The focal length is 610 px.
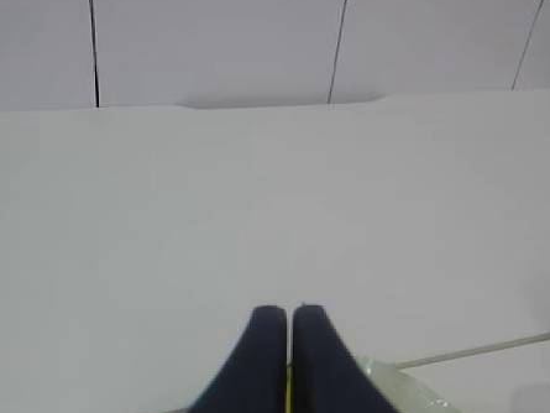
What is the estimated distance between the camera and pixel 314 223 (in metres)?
0.767

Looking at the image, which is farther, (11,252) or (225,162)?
(225,162)

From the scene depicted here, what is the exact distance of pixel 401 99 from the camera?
1144 millimetres

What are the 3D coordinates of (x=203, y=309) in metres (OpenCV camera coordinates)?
(-0.073, 0.104, 0.618)

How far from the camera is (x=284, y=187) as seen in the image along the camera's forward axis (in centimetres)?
83.5

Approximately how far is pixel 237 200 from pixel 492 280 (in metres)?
0.326

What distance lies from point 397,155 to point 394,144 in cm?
3.9

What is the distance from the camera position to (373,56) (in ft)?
3.531

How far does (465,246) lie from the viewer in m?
0.755

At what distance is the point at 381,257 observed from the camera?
71.8 centimetres

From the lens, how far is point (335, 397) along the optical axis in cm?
8.4

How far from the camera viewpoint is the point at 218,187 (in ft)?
2.690

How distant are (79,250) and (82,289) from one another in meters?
0.067

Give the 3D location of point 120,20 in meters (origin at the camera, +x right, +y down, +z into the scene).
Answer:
(-0.231, -0.279, 0.909)

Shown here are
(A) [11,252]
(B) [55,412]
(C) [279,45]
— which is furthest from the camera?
(C) [279,45]

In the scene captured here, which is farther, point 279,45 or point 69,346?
point 279,45

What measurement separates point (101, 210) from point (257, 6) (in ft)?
1.397

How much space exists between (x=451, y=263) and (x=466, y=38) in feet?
1.858

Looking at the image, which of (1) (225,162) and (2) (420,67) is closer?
(1) (225,162)

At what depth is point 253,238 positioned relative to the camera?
28.75 inches

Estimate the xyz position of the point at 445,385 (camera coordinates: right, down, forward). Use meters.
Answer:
(0.156, 0.164, 0.564)

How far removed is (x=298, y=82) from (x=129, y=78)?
0.951 feet

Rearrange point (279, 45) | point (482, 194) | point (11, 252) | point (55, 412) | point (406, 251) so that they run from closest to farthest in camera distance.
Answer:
point (55, 412) → point (11, 252) → point (406, 251) → point (482, 194) → point (279, 45)
